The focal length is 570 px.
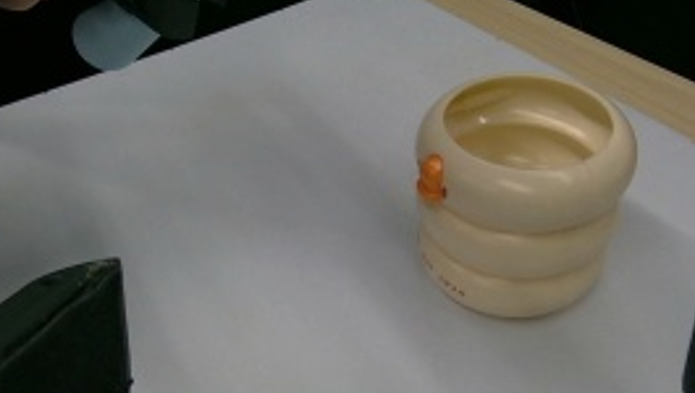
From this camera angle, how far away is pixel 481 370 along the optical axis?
283 millimetres

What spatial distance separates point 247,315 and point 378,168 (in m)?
0.146

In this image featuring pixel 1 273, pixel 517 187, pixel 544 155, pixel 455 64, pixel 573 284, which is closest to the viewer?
pixel 517 187

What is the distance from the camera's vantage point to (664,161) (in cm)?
38.6

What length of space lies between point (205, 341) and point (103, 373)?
0.245m

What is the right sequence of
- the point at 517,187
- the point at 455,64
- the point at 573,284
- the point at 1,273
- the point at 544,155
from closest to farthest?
the point at 517,187, the point at 573,284, the point at 544,155, the point at 1,273, the point at 455,64

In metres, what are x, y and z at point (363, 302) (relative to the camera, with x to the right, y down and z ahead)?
(0.009, 0.061, 0.323)

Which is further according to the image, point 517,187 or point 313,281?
point 313,281

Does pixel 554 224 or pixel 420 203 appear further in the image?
pixel 420 203

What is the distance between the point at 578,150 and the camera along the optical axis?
30.7cm

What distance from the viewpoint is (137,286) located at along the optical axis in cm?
34.8

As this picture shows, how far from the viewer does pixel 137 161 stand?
44.5 centimetres

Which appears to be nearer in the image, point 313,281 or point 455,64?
point 313,281

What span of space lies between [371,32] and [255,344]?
35.4 cm

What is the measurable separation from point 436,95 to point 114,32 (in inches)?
11.01

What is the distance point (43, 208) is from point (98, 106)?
5.11 inches

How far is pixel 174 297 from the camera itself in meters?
0.339

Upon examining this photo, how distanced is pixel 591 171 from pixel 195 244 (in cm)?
24.4

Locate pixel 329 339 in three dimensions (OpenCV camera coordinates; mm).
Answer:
(-10, 78, 306)

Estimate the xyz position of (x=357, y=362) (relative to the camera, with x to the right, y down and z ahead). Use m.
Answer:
(0.006, 0.087, 0.294)

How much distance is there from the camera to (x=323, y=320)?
31.6 centimetres

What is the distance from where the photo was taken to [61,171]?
443mm

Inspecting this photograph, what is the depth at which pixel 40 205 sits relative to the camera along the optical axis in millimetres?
415
